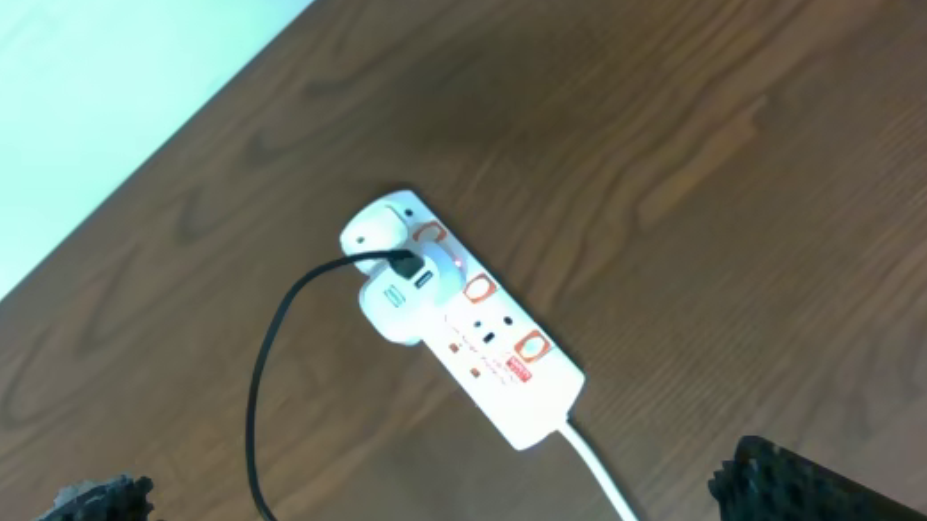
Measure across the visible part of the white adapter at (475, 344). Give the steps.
Actual size ~ 20.8 cm
Edges: (354, 217), (557, 430)
Size in the image = sqrt((557 - 354)**2 + (430 - 217)**2) = 294 px
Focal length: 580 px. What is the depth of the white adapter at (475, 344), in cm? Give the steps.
Distance = focal length * actual size / size in the image = 580 * 20.8 / 294 = 41.0 cm
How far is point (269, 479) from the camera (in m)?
0.442
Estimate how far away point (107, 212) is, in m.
0.542
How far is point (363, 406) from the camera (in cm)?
43.3
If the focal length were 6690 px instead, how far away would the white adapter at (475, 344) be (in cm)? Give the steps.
Distance = focal length * actual size / size in the image = 6690 * 20.8 / 294 = 473.3 cm
